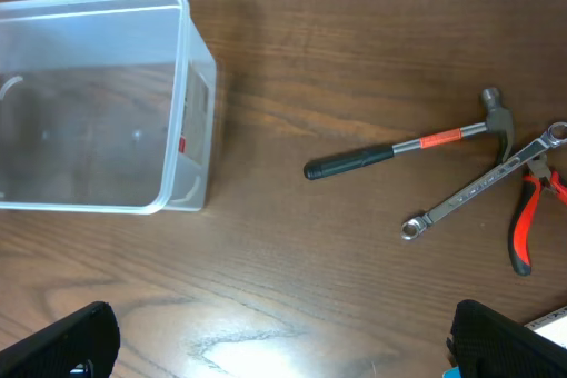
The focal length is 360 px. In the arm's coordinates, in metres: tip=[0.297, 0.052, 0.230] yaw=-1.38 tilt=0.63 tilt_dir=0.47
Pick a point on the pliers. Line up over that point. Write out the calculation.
Pliers: at (541, 178)
Spot straight below the gripper: (331, 281)
Error right in the picture ~ 0.175 m
Error up in the picture ~ 0.086 m
Picture right, in the arm's axes = (cos(yaw), sin(yaw)) = (cos(-1.38), sin(-1.38)) = (0.190, -0.982)
Picture up, in the arm's axes = (-sin(yaw), cos(yaw)) = (0.982, 0.190)
Move = error right * picture right + error up * picture up = 0.175 * (0.190, -0.982) + 0.086 * (0.982, 0.190) = (0.118, -0.156) m
New position = tip + move = (0.297, 0.052) + (0.118, -0.156) = (0.415, -0.104) m
Length of the move = sqrt(0.118**2 + (-0.156)**2) = 0.196 m
Lined up before the move (within 0.02 m)? 0.196 >= 0.02, so no
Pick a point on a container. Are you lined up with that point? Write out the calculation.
Container: at (70, 82)
Spot straight below the gripper: (331, 281)
Error right in the picture ~ -0.297 m
Error up in the picture ~ 0.220 m
Picture right, in the arm's axes = (cos(yaw), sin(yaw)) = (cos(-1.38), sin(-1.38)) = (0.190, -0.982)
Picture up, in the arm's axes = (-sin(yaw), cos(yaw)) = (0.982, 0.190)
Move = error right * picture right + error up * picture up = -0.297 * (0.190, -0.982) + 0.220 * (0.982, 0.190) = (0.160, 0.333) m
New position = tip + move = (0.297, 0.052) + (0.160, 0.333) = (0.457, 0.385) m
Length of the move = sqrt(0.160**2 + 0.333**2) = 0.369 m
Lined up (within 0.02 m)? 0.369 >= 0.02, so no
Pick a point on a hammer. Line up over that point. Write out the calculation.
Hammer: at (324, 167)
Spot straight below the gripper: (331, 281)
Error right in the picture ~ -0.004 m
Error up in the picture ~ 0.105 m
Picture right, in the arm's axes = (cos(yaw), sin(yaw)) = (cos(-1.38), sin(-1.38)) = (0.190, -0.982)
Picture up, in the arm's axes = (-sin(yaw), cos(yaw)) = (0.982, 0.190)
Move = error right * picture right + error up * picture up = -0.004 * (0.190, -0.982) + 0.105 * (0.982, 0.190) = (0.102, 0.024) m
New position = tip + move = (0.297, 0.052) + (0.102, 0.024) = (0.399, 0.076) m
Length of the move = sqrt(0.102**2 + 0.024**2) = 0.105 m
Lined up before the move (within 0.02 m)? 0.105 >= 0.02, so no
